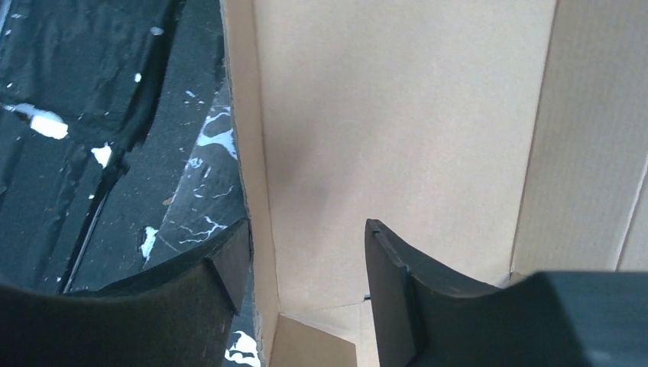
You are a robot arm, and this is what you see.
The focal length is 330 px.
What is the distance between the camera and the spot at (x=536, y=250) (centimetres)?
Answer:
It's about 24.0 centimetres away.
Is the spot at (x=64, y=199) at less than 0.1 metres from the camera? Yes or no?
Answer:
No.
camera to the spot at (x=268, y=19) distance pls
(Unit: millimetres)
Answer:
Somewhere near 180 millimetres.
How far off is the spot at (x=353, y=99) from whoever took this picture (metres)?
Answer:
The depth is 0.198 metres.
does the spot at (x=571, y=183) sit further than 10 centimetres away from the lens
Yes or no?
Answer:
Yes.
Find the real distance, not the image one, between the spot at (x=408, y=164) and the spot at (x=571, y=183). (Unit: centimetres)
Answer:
About 11.1 centimetres, straight-line.
